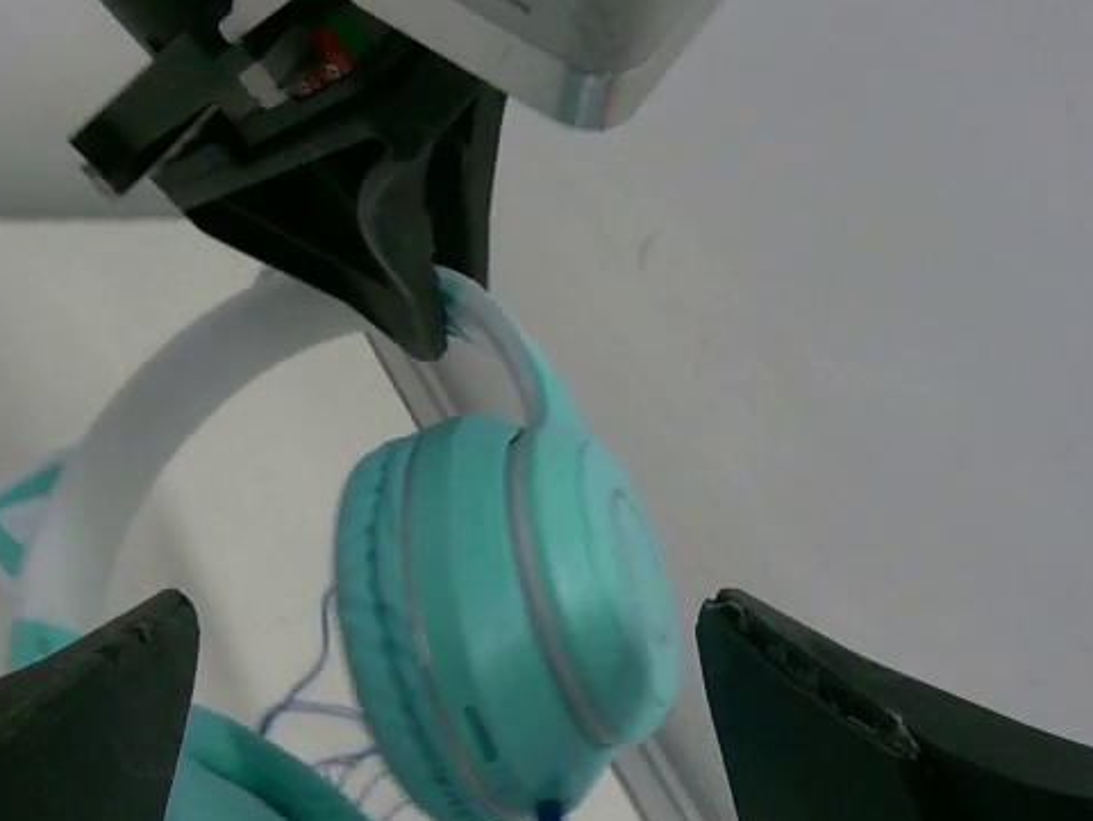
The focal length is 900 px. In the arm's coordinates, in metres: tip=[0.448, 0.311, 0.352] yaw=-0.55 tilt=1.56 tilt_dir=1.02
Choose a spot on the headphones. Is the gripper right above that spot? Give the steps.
Headphones: at (510, 635)
Spot straight below the gripper: (406, 671)
Error right in the picture: about 0.016 m
Error up in the picture: about 0.005 m
Picture right, in the arm's axes = (cos(yaw), sin(yaw)) = (cos(-0.55), sin(-0.55)) = (0.853, -0.523)
Picture up, in the arm's axes = (-sin(yaw), cos(yaw)) = (0.523, 0.853)
Move = error right * picture right + error up * picture up = 0.016 * (0.853, -0.523) + 0.005 * (0.523, 0.853) = (0.016, -0.004) m
Target = tip + move = (0.448, 0.311) + (0.016, -0.004) = (0.464, 0.307) m
Length of the move = sqrt(0.016^2 + (-0.004)^2) = 0.016 m
Lined up (within 0.02 m)? 0.016 < 0.02, so yes
